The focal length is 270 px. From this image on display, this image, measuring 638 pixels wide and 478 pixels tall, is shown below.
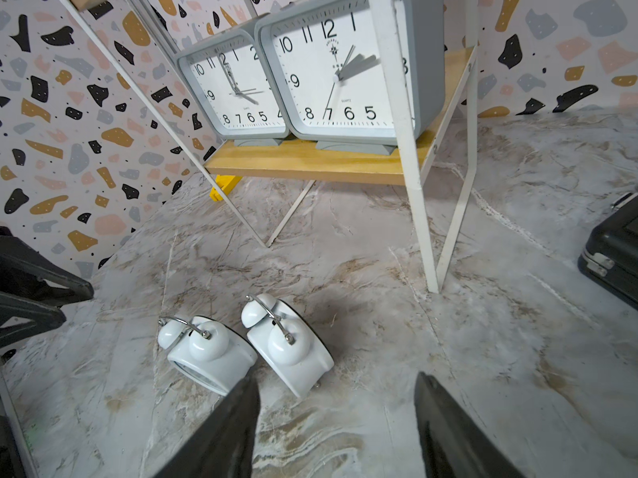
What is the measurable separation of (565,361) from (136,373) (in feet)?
1.71

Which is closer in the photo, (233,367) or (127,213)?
(233,367)

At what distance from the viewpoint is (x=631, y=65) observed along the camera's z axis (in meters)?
0.34

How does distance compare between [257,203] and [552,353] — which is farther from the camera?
[257,203]

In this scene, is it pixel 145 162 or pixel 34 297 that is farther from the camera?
pixel 145 162

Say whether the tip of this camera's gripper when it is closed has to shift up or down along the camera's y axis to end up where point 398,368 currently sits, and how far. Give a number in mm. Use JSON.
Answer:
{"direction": "down", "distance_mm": 73}

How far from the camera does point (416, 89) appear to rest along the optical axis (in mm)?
171

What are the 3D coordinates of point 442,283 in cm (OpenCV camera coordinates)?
(14.2, 4.8, 29.9)

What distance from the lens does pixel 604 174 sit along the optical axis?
0.30 meters

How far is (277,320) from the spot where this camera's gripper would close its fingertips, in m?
0.15

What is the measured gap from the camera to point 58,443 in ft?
1.28

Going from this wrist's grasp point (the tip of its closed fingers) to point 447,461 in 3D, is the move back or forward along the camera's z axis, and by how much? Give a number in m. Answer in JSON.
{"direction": "back", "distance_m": 0.025}

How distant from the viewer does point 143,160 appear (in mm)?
761

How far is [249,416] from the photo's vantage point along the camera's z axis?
0.09 meters

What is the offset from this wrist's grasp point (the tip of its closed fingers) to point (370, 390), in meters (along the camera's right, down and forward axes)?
(0.045, 0.092, 0.171)

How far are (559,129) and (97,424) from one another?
29.78 inches

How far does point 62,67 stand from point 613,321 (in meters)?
1.00

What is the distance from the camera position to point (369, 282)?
34.3 centimetres

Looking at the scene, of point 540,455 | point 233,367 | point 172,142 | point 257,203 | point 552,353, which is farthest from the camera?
point 172,142

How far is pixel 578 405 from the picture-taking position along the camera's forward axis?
196 millimetres

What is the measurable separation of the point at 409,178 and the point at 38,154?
0.80 m

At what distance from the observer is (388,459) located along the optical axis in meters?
0.23

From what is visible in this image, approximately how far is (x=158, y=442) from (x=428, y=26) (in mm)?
463

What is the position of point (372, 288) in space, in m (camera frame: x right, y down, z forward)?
(0.068, 0.059, 0.335)

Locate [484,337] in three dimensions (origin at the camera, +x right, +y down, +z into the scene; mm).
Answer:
(162, 90, 251)

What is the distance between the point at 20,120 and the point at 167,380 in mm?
611

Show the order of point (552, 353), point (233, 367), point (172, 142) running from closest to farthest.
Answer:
point (552, 353), point (233, 367), point (172, 142)
